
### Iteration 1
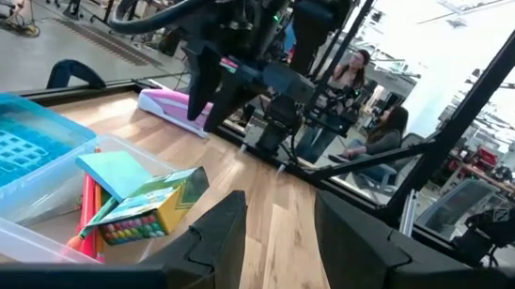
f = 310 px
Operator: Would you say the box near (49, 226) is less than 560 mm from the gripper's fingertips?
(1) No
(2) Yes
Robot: 2

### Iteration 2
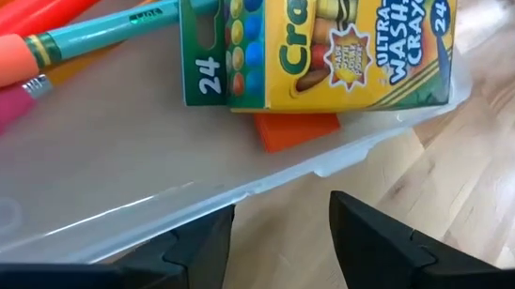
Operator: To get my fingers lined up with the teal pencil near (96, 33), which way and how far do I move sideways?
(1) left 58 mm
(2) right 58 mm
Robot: 1
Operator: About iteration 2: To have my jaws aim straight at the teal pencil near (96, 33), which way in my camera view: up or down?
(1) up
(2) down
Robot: 1
